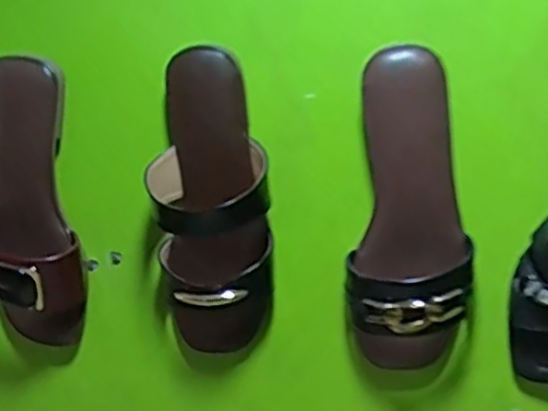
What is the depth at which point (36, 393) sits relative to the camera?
0.652 m

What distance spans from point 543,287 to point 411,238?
9.6cm

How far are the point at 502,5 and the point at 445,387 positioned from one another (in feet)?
0.971

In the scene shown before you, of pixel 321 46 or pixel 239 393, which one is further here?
pixel 239 393

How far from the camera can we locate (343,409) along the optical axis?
61.6 cm

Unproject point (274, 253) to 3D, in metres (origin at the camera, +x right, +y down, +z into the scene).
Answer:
(0.001, 0.037, 0.563)

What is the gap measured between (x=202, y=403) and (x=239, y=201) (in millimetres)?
216

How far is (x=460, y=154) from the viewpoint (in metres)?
0.525

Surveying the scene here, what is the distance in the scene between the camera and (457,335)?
0.578 metres

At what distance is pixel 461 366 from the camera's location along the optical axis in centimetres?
58.6

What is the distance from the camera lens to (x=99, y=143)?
591mm

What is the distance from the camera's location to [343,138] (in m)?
0.555

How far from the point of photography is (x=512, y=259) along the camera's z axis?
54.5cm

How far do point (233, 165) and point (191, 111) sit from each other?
50 millimetres

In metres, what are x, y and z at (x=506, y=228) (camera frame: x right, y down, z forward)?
(0.169, 0.017, 0.539)

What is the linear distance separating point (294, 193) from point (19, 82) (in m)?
0.216

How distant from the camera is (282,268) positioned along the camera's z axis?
0.574m

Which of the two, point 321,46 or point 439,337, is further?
point 439,337

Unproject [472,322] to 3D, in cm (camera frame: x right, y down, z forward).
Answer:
(15.3, 9.1, 57.1)

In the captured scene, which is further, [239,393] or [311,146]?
[239,393]
